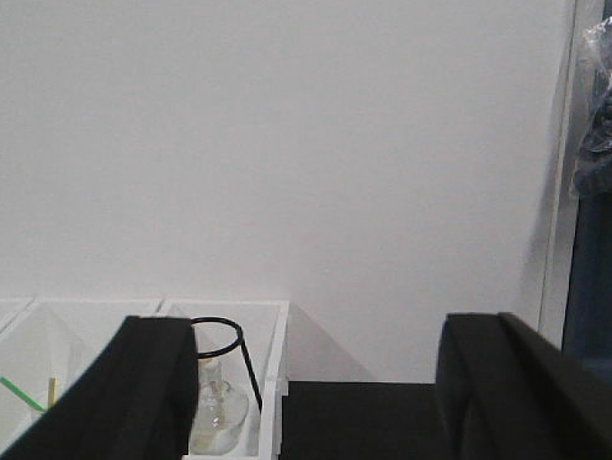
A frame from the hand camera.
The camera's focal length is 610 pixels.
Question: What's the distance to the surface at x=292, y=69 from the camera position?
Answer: About 0.683 metres

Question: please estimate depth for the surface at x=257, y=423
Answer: About 0.699 metres

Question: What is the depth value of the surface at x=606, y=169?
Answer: About 0.606 metres

